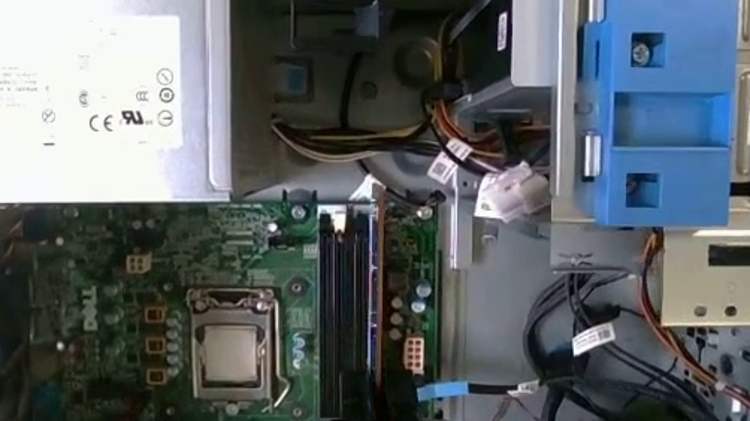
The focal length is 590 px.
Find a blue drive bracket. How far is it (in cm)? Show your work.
Position in the image: (665, 91)
Endpoints: (588, 90), (734, 96)
Span in pixels = √((734 − 588)² + (96 − 90)²) = 146 px
Physical span ≈ 4.4 cm
Depth = focal length × physical span / span in pixels = 590 × 4.4 / 146 = 17.8 cm
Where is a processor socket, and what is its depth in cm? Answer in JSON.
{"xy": [232, 357], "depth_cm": 34.1}
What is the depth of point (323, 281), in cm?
33.7
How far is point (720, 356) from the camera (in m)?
0.315
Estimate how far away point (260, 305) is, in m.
0.340
